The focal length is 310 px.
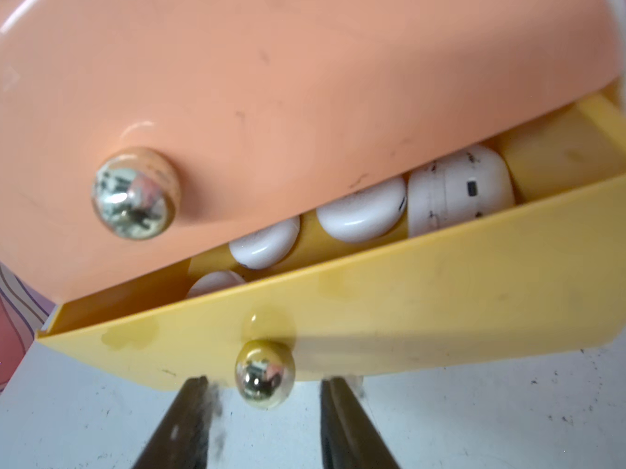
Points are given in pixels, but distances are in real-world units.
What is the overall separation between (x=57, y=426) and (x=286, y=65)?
500 millimetres

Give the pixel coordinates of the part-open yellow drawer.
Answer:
(443, 306)

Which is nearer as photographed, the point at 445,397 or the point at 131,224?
the point at 131,224

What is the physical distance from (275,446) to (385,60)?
25.9cm

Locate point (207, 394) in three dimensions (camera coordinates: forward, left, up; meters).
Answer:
(0.081, 0.028, -0.039)

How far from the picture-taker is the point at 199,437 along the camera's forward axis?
0.073m

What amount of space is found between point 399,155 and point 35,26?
0.260ft

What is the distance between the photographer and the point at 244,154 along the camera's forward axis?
0.070 meters

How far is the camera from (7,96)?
5.8cm

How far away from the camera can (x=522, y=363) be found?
0.208 meters

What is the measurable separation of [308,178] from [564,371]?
204 mm

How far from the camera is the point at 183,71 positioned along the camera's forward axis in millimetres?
58

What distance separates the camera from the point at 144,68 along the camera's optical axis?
57 mm

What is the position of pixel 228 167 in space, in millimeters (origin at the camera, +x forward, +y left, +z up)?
(72, 21, 15)

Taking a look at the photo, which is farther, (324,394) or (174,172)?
(324,394)

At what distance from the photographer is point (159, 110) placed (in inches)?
2.46

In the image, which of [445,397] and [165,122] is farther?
[445,397]

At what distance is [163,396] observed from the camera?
1.021 ft
